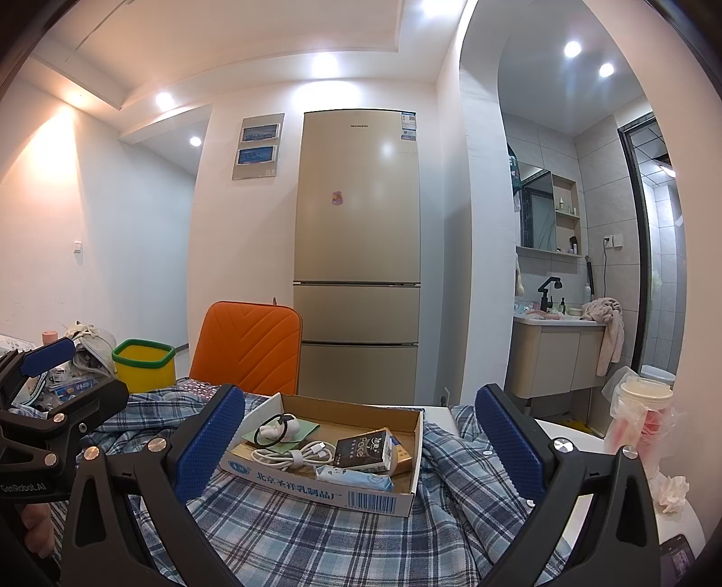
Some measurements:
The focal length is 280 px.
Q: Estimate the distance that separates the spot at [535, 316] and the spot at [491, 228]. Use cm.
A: 52.9
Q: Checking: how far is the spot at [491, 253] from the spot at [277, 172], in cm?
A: 134.6
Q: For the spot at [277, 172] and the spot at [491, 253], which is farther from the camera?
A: spot at [277, 172]
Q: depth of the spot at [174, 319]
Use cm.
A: 289.3
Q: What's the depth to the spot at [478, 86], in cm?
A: 106.2
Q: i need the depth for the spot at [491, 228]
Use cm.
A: 115.2
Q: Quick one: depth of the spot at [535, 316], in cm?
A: 124.8
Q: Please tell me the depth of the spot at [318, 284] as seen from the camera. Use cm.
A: 110.9
